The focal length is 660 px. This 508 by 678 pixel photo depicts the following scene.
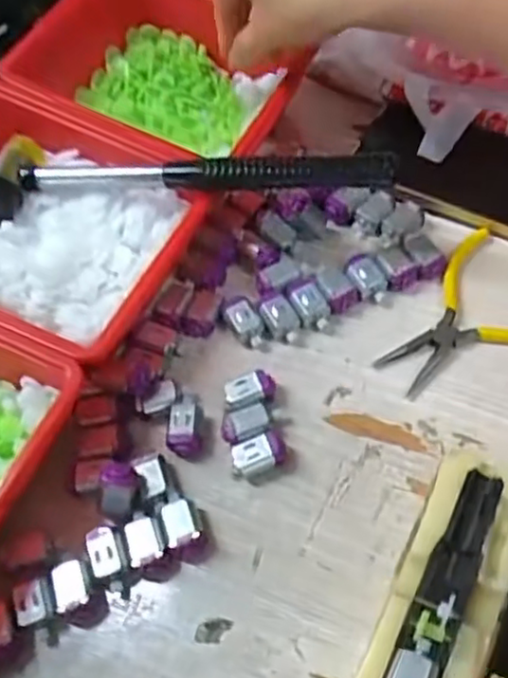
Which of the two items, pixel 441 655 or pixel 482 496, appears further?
pixel 482 496

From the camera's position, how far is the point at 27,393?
14.37 inches

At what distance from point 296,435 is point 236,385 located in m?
0.04

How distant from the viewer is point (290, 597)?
1.030ft

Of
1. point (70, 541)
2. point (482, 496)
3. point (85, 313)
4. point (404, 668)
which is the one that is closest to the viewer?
point (404, 668)

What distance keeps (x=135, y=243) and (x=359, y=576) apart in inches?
8.99

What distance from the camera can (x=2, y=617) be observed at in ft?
1.05

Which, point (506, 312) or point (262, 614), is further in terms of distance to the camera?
point (506, 312)

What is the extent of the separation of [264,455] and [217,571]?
6.4 centimetres

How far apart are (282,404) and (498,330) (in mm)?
133

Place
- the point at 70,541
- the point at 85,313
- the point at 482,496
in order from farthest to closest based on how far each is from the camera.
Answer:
the point at 85,313 → the point at 70,541 → the point at 482,496

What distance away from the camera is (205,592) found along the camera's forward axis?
1.058ft

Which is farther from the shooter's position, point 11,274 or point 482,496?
point 11,274

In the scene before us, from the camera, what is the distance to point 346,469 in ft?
1.14

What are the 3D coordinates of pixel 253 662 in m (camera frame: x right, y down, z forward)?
(0.000, 0.155, 0.301)

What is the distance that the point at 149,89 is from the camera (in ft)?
1.65

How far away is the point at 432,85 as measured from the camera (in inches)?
16.02

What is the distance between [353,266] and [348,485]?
0.14 m

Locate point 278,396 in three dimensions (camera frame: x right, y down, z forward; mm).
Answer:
(15, 34, 377)

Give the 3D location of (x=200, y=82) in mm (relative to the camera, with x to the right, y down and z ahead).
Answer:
(-36, -183, 509)

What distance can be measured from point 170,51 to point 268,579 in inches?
15.43

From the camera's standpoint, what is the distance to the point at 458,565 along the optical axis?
0.29 m

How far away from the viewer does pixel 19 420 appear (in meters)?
0.36
